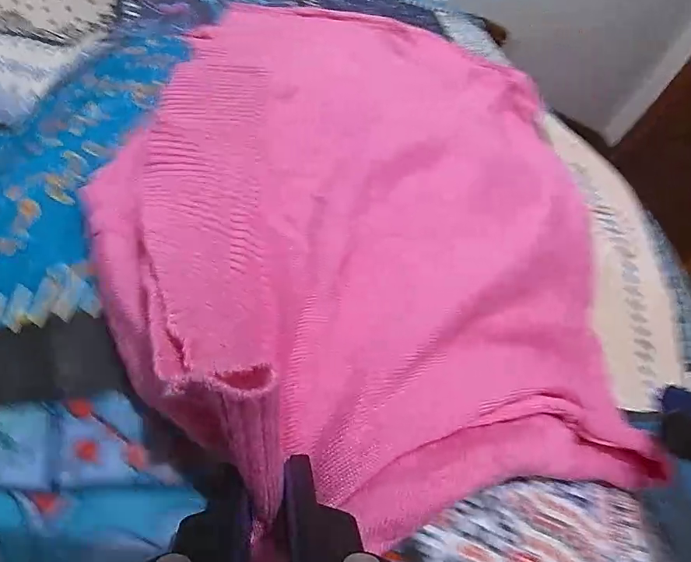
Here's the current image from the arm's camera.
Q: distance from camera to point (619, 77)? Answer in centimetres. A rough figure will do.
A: 186 cm
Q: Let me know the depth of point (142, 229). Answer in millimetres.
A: 134 mm
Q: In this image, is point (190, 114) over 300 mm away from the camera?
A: Nope
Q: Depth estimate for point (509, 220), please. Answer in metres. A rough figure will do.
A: 0.20 m
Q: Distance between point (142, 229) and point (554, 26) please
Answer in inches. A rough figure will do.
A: 79 in
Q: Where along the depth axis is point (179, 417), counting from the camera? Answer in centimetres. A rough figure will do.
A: 11 cm
